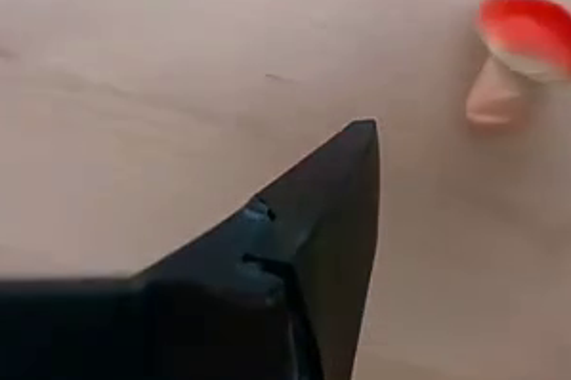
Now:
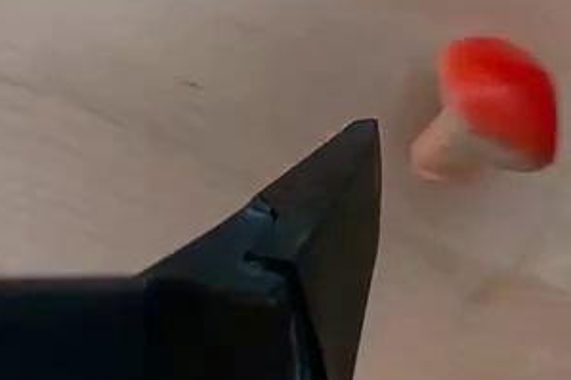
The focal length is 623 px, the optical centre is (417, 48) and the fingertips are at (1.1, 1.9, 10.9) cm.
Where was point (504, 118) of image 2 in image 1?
[537, 50]
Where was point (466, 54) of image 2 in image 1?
[502, 0]
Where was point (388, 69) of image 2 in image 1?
[441, 32]
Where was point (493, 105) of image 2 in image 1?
[527, 42]
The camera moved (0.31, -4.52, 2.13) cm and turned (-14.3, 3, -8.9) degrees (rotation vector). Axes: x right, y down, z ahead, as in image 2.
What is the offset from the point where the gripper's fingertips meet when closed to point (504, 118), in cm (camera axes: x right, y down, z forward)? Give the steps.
Same point in image 1: (537, 50)
Lens distortion: small
Corrected for the turn = (537, 50) rotated by (14.3, -3, 8.9) degrees = (517, -91)
Parallax in y = -91 − 118 = -209 px
Pixels from centre = -91 − 48 = -139 px
Depth = (focal length × move down − pixels from centre × move ahead) / parallax = (623 × (-4.52) − (-139) × 2.13) / (-209) = (-2815.96 − (-296.07)) / (-209) = -2519.89 / (-209) = 12.1 cm
Right of the camera = (x − centre x) × depth / focal length = (504 − 417) × 12.1 / 623 = 1.7 cm
Down from the camera = (y − centre y) × depth / focal length = (118 − 48) × 12.1 / 623 = 1.4 cm
From the fingertips = (right, down, depth) − fingertips = (1.7, 1.4, 12.1) − (1.1, 1.9, 10.9) = (0.6, -0.5, 1.2) cm
Is that point where the fingertips would close? maybe
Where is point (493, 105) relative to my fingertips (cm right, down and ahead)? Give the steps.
Same point in image 1: (527, 42)
Lens distortion: small
Corrected for the turn = (527, 42) rotated by (14.3, -3, 8.9) degrees = (508, -101)
Parallax in y = -101 − 105 = -206 px
Pixels from centre = -101 − 48 = -149 px
Depth = (focal length × move down − pixels from centre × move ahead) / parallax = (623 × (-4.52) − (-149) × 2.13) / (-206) = (-2815.96 − (-317.37)) / (-206) = -2498.59 / (-206) = 12.1 cm
Right of the camera = (x − centre x) × depth / focal length = (493 − 417) × 12.1 / 623 = 1.5 cm
Down from the camera = (y − centre y) × depth / focal length = (105 − 48) × 12.1 / 623 = 1.1 cm
From the fingertips = (right, down, depth) − fingertips = (1.5, 1.1, 12.1) − (1.1, 1.9, 10.9) = (0.4, -0.8, 1.2) cm
Is that point where the fingertips would close? maybe
